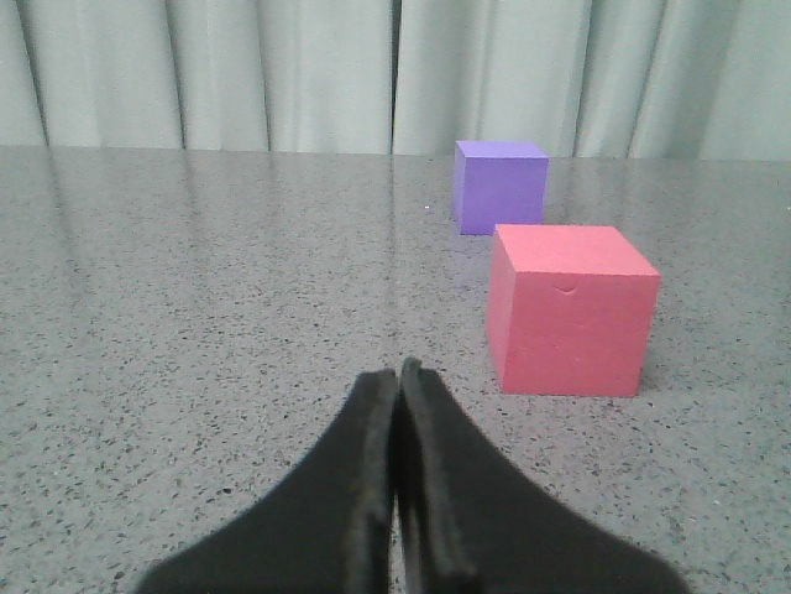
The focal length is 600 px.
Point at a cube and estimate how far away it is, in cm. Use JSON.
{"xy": [572, 290], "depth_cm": 25.0}
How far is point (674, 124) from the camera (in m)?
0.703
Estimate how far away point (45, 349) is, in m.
0.299
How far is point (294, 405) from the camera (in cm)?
26.0
